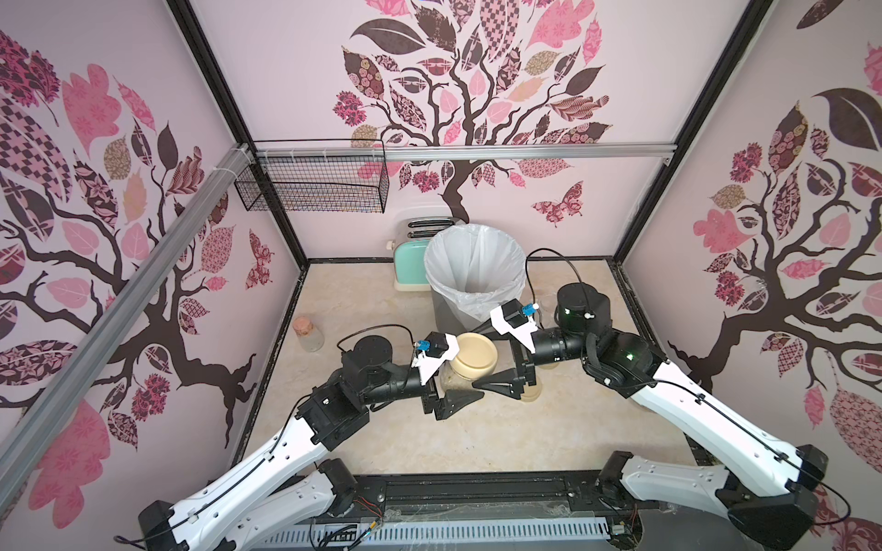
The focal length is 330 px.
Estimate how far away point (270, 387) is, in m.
0.93
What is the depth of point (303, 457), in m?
0.46
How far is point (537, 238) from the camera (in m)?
1.15
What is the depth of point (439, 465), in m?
0.80
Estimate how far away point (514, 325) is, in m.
0.49
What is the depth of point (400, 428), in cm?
86.0
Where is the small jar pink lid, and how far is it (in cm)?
(309, 335), 93.8 cm
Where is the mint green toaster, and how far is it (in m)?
(409, 251), 1.025 m
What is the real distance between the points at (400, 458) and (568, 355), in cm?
52.0
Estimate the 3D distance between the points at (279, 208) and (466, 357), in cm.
80.4
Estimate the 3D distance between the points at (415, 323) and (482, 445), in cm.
40.8
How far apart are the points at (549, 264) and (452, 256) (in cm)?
45.4
